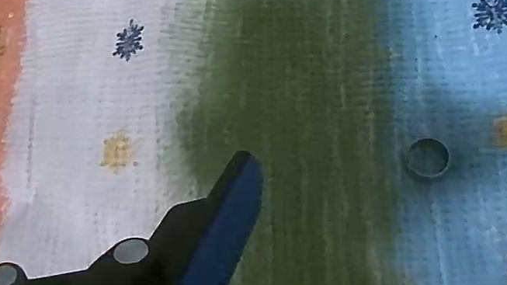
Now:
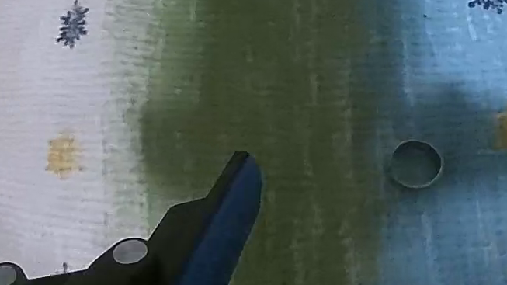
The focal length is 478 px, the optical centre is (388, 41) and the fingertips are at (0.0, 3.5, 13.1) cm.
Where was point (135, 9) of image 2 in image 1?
[187, 28]
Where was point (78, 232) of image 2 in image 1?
[129, 219]
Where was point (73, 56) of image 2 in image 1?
[128, 67]
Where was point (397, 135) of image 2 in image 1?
[412, 134]
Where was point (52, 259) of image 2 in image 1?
[102, 244]
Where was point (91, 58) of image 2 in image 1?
[145, 69]
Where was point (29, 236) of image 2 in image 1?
[80, 224]
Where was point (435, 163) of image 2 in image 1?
[445, 157]
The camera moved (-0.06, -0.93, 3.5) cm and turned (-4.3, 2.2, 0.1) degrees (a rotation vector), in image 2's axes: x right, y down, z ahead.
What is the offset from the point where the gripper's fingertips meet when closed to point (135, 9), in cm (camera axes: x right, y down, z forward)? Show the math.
Same point in image 1: (187, 28)
Lens distortion: too large to triangulate
Depth ≈ 18.8 cm
Right of the camera ≈ -11.1 cm
Down from the camera ≈ -1.4 cm
From the fingertips = (right, down, depth) - fingertips = (-11.1, -1.4, 18.8) - (0.0, 3.5, 13.1) = (-11.1, -4.9, 5.7) cm
Is that point where the fingertips would close? no
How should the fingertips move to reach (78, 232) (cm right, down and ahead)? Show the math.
Same point in image 1: (129, 219)
Lens distortion: too large to triangulate
Depth ≈ 15.1 cm
Right of the camera ≈ -12.5 cm
Down from the camera ≈ 7.7 cm
From the fingertips = (right, down, depth) - fingertips = (-12.5, 7.7, 15.1) - (0.0, 3.5, 13.1) = (-12.5, 4.2, 2.0) cm
Is that point where the fingertips would close? no
